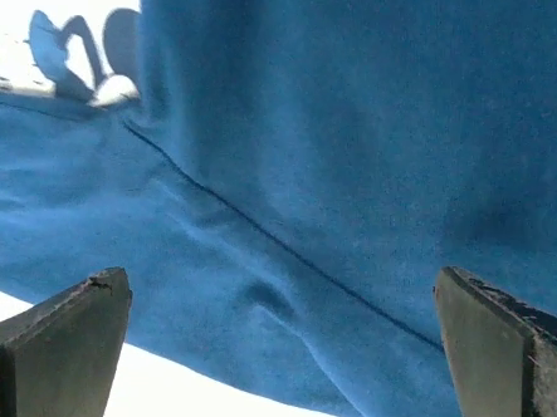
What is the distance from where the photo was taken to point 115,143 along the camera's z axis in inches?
8.05

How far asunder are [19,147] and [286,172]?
4.81 inches

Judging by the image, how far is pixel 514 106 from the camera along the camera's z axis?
14.2cm

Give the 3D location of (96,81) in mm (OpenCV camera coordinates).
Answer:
(-66, -46, 197)

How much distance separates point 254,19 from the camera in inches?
6.29

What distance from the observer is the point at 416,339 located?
0.184 meters

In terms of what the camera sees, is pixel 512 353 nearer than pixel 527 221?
Yes

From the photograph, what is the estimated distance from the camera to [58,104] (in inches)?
8.22

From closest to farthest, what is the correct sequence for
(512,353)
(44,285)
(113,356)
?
(512,353), (113,356), (44,285)

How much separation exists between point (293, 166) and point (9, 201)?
0.474ft

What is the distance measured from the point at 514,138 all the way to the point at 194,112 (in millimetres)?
100

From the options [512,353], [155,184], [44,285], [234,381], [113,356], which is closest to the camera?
[512,353]

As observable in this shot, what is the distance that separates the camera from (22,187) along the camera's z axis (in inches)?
9.37

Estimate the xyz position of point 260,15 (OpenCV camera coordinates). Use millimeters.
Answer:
(-5, -56, 159)

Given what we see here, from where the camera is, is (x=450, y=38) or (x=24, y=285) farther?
(x=24, y=285)

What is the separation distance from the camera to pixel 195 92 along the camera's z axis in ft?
0.587

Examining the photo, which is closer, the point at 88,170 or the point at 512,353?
the point at 512,353

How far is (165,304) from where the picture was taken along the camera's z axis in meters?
0.229

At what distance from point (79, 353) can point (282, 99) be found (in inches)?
3.70

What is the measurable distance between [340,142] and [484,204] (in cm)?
4.6

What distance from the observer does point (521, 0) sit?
0.131 meters

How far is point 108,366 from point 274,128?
0.085 meters

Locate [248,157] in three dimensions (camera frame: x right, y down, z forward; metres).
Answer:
(-0.010, -0.017, 0.182)
